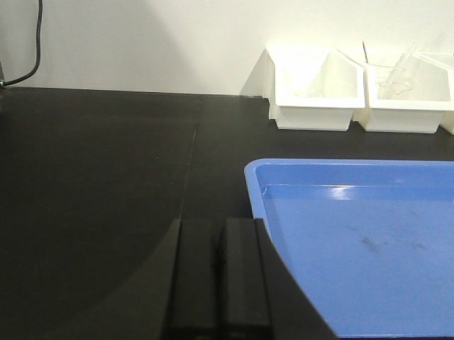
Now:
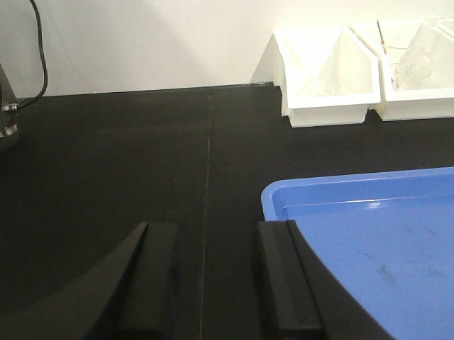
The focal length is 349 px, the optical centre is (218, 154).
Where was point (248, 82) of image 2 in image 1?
[238, 94]
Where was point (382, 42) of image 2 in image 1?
[367, 63]
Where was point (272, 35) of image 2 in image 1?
[264, 49]
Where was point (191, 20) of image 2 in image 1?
[189, 27]
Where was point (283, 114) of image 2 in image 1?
[270, 117]
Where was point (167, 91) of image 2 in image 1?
[157, 94]
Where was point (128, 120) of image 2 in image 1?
[114, 110]
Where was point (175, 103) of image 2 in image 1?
[164, 102]
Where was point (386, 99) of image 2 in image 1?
[370, 106]
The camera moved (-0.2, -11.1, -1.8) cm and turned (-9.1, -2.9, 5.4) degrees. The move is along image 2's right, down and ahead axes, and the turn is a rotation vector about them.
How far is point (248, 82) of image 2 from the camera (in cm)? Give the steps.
Same point in image 1: (238, 94)
Lens distortion: small
Without the rotation = (238, 94) rotated by (9.1, 2.9, -5.4) degrees = (248, 32)
Shift in y = 32 - 82 = -50 px
Pixels from centre = 32 - 154 = -122 px
Depth = (focal length * move down - pixels from centre * move ahead) / shift = (349 * (-11.1) - (-122) * (-1.8)) / (-50) = (-3873.9 - 219.6) / (-50) = -4093.5 / (-50) = 81.9 cm
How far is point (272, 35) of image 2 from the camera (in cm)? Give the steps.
Same point in image 1: (264, 49)
Lens distortion: small
Without the rotation = (264, 49) rotated by (9.1, 2.9, -5.4) degrees = (272, -21)
Shift in y = -21 - 35 = -56 px
Pixels from centre = -21 - 154 = -175 px
Depth = (focal length * move down - pixels from centre * move ahead) / shift = (349 * (-11.1) - (-175) * (-1.8)) / (-56) = (-3873.9 - 315) / (-56) = -4188.9 / (-56) = 74.8 cm
